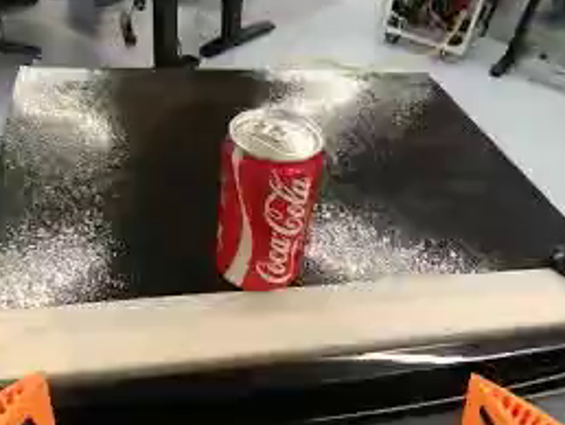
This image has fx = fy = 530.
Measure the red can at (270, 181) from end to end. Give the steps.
Real size ≈ 11.4 cm
Opposite edges: (264, 290), (275, 109)
Size in the image = sqrt((275 - 264)^2 + (290 - 109)^2) = 181 px
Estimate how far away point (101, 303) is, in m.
0.332
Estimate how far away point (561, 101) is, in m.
2.670
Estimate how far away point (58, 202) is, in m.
0.397
